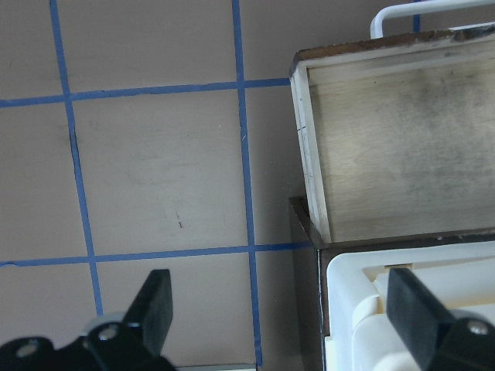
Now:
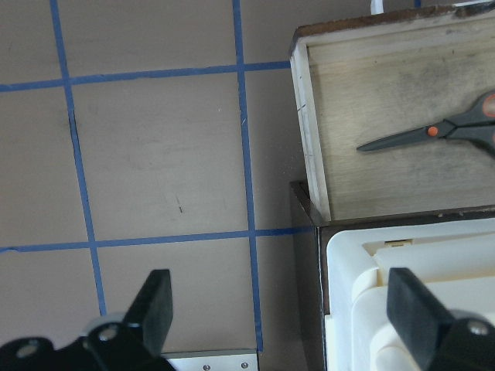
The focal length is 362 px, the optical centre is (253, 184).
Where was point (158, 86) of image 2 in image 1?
[158, 102]
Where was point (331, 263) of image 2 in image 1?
[331, 287]
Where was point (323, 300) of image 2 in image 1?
[323, 321]
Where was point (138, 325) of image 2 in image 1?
on the gripper
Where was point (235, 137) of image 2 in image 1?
[235, 153]
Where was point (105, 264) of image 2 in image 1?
[104, 279]
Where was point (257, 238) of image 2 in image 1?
[256, 253]
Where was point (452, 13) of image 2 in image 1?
[450, 37]
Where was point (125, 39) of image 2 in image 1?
[126, 55]
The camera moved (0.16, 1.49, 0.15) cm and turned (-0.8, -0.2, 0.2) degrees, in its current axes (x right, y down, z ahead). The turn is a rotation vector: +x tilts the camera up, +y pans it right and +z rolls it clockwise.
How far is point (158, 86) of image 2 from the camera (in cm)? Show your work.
Same point in image 1: (158, 102)
Lens distortion: small
With the camera's turn undone = (158, 102) rotated by (0.8, 0.2, -0.2) degrees = (159, 97)
Parallax in y = 97 − 86 = 11 px
Pixels from centre = 97 − 184 = -87 px
Depth = (focal length × move down − pixels from centre × move ahead) / parallax = (362 × 1.49 − (-87) × 0.15) / 11 = (539.38 − (-13.05)) / 11 = 552.43 / 11 = 50.2 cm
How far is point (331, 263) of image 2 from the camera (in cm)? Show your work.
Same point in image 1: (331, 287)
Lens distortion: small
With the camera's turn undone = (331, 287) rotated by (0.8, 0.2, -0.2) degrees = (332, 281)
Parallax in y = 281 − 263 = 18 px
Pixels from centre = 281 − 184 = 97 px
Depth = (focal length × move down − pixels from centre × move ahead) / parallax = (362 × 1.49 − 97 × 0.15) / 18 = (539.38 − 14.55) / 18 = 524.83 / 18 = 29.2 cm
